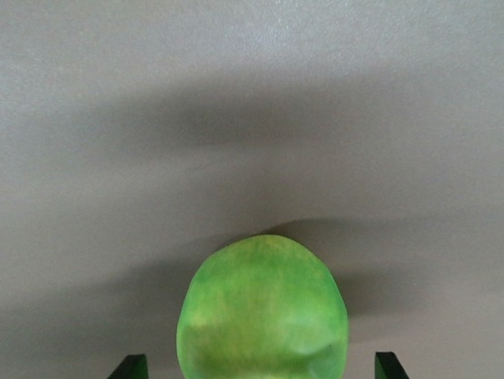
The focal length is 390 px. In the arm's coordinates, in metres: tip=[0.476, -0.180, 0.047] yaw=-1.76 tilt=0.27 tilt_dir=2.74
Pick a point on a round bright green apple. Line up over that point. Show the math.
Round bright green apple: at (262, 331)
Going straight down, the gripper lands at: (261, 360)
Gap right in the picture ≈ 0.002 m
Gap up in the picture ≈ 0.021 m
Picture right, in the arm's axes = (cos(yaw), sin(yaw)) = (cos(-1.76), sin(-1.76)) = (-0.188, -0.982)
Picture up, in the arm's axes = (-sin(yaw), cos(yaw)) = (0.982, -0.188)
Move = gap right × picture right + gap up × picture up = 0.002 × (-0.188, -0.982) + 0.021 × (0.982, -0.188) = (0.020, -0.006) m
Target = tip + move = (0.476, -0.180) + (0.020, -0.006) = (0.496, -0.186) m
Distance to move = √(0.020² + (-0.006)²) = 0.021 m
Lined up before the move (within 0.02 m)? 0.021 ≥ 0.02, so no
